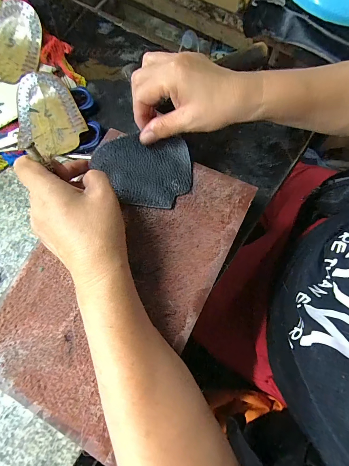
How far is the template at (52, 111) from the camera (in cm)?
34.5
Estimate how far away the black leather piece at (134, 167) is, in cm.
28.0
